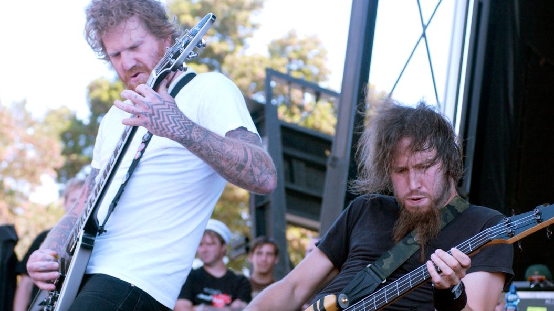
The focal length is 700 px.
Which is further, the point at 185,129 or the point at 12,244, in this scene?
the point at 12,244

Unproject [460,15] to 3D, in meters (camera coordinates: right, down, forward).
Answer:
(1.33, -1.02, 5.08)

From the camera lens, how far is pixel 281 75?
7.02 metres

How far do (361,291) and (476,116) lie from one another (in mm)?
2795

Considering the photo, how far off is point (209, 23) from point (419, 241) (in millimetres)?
1116

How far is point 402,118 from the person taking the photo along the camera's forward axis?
2864 millimetres

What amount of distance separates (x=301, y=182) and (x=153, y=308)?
192 inches

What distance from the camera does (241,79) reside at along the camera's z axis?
20.1 metres

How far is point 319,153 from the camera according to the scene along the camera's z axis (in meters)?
7.36

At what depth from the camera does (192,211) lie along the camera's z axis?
2.51 meters

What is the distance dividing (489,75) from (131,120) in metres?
3.54

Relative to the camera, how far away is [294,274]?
2.95 metres

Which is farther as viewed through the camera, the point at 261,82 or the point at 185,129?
the point at 261,82

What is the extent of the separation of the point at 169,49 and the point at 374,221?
1.09 m

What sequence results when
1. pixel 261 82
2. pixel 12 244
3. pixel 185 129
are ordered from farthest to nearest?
pixel 261 82 → pixel 12 244 → pixel 185 129

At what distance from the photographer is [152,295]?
7.71 feet

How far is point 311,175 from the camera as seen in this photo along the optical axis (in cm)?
727

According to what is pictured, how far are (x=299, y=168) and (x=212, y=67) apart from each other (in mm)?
13882

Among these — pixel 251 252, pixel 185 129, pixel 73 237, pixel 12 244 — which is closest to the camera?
pixel 185 129

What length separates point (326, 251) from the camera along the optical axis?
2968 mm

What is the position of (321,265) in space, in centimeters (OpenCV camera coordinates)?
(19, 47, 296)

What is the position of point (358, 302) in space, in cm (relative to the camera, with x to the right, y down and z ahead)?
(29, 53, 253)

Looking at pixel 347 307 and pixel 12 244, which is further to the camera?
pixel 12 244
